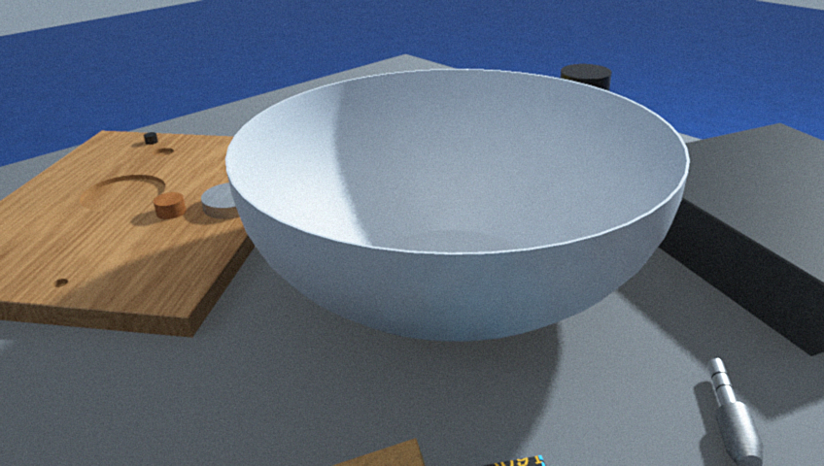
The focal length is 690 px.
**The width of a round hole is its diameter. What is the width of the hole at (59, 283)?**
0.8 cm

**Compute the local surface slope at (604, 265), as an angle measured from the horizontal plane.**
80 degrees

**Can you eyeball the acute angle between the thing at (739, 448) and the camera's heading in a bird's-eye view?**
9 degrees

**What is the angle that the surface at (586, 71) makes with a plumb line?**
90 degrees

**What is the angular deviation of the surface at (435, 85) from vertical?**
3 degrees

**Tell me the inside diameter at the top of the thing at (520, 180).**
20.3 cm

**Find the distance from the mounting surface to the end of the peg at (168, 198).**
0.9 cm

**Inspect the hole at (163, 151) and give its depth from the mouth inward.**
0.3 cm

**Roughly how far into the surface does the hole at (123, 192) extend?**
0.3 cm

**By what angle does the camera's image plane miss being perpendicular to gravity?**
60 degrees

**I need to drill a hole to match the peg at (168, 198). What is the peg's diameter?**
1.7 cm

